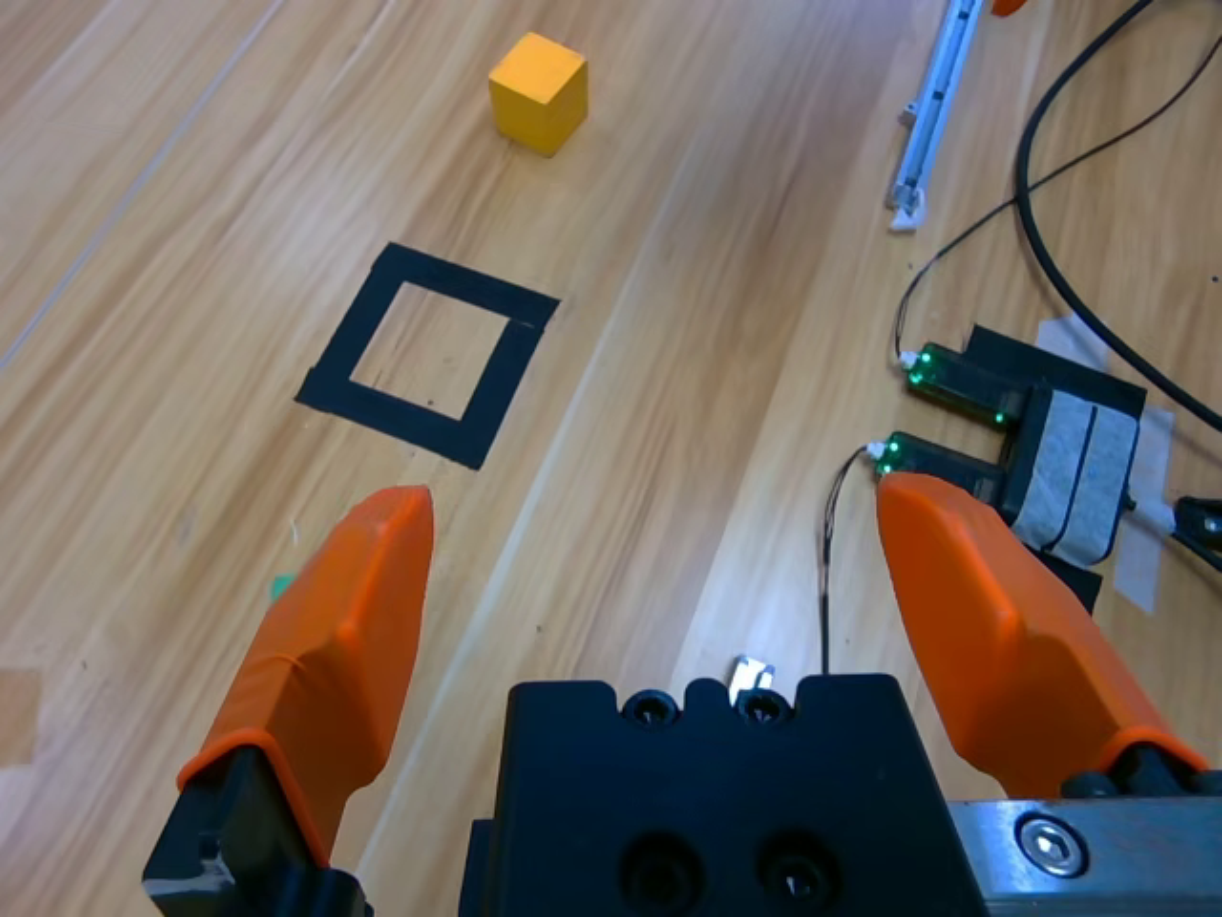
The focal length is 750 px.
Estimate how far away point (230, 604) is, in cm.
34.0
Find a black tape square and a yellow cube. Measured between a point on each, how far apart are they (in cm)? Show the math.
Black tape square: at (329, 390), depth ≈ 37.7 cm
Yellow cube: at (541, 81), depth ≈ 39.4 cm
Gap across the image ≈ 19.6 cm
Depth gap = 39.4 - 37.7 = 1.7 cm
Distance = sqrt(gap across the image^2 + depth gap^2) = sqrt(19.6^2 + 1.7^2) = 19.7 cm
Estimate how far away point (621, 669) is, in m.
0.326
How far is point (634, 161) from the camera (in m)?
0.425
